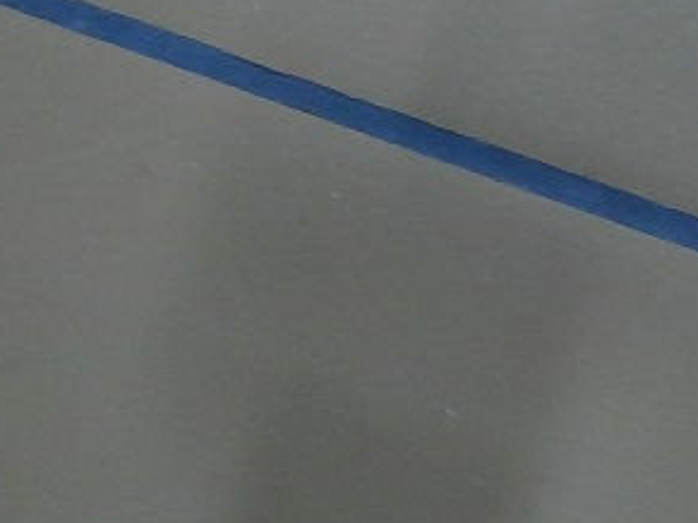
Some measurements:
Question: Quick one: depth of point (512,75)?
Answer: ~0.334 m

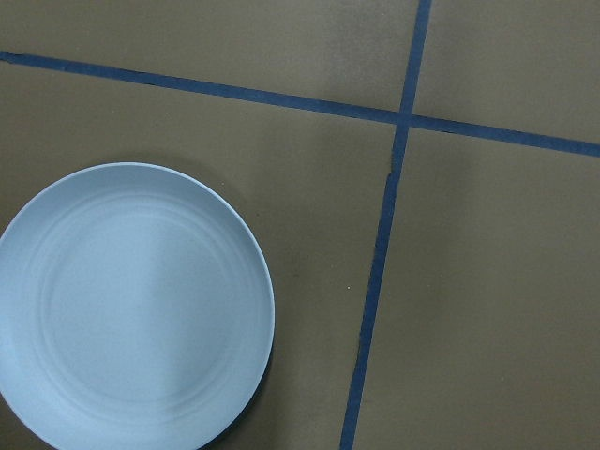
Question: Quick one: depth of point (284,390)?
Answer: ~0.347 m

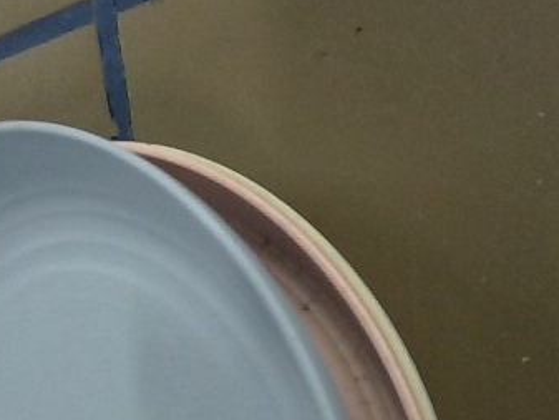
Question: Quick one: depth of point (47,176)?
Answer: ~0.219 m

